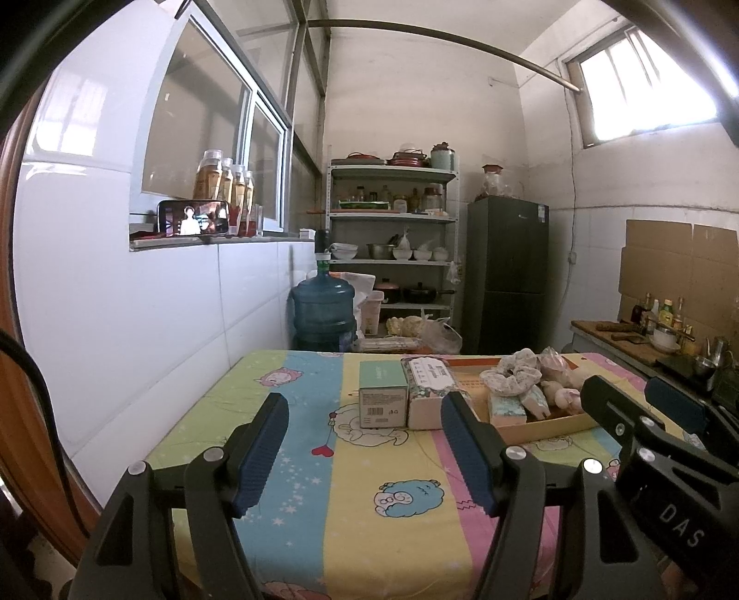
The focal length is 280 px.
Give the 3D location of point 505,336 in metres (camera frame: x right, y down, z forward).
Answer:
(1.095, 0.112, 2.064)

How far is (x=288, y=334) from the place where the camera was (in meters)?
1.138

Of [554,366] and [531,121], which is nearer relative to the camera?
[554,366]

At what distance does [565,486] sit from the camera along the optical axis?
0.062 meters

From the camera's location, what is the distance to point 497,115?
2060 millimetres

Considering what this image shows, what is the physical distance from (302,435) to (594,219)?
2.231 m

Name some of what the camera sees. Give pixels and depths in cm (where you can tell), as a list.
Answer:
- dark fridge [506, 272]: 193.5 cm
- tiled wall [138, 313]: 28.9 cm
- scrunchie [510, 381]: 38.6 cm
- floral box [429, 392]: 36.4 cm
- green box [382, 401]: 36.7 cm
- water jug [324, 313]

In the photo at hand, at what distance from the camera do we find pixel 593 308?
5.099ft

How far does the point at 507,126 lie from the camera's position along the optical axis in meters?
2.088

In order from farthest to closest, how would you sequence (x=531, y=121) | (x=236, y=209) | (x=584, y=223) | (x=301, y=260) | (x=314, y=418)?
(x=531, y=121) > (x=584, y=223) > (x=301, y=260) > (x=236, y=209) > (x=314, y=418)

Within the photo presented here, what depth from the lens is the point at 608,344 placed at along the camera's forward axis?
89.6 centimetres

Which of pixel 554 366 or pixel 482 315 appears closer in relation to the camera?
pixel 554 366

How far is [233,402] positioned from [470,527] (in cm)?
39.5

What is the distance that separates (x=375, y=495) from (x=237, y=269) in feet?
1.911

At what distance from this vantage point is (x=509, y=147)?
7.074ft

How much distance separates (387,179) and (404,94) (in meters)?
0.968

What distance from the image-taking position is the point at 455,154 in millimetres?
1879

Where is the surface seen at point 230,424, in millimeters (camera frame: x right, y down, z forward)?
(-202, 152, 365)
